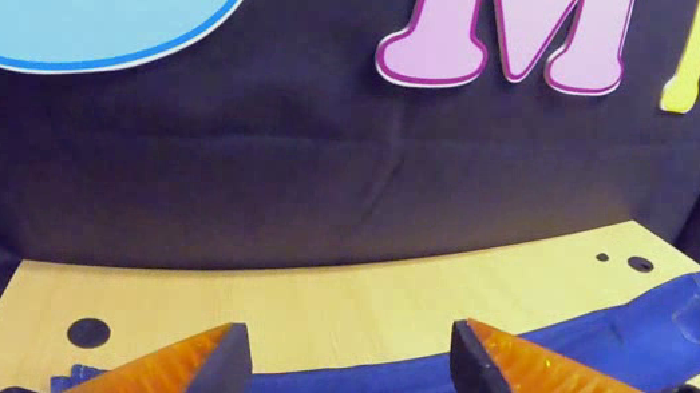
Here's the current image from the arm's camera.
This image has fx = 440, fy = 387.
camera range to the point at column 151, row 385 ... 3.9 inches
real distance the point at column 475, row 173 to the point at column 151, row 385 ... 17.7 inches
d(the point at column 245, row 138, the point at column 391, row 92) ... 5.6 inches
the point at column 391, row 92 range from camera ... 15.1 inches
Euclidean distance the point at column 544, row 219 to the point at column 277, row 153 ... 16.9 inches
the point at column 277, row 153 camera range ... 15.7 inches
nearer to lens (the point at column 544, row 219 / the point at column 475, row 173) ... The point at column 475, row 173
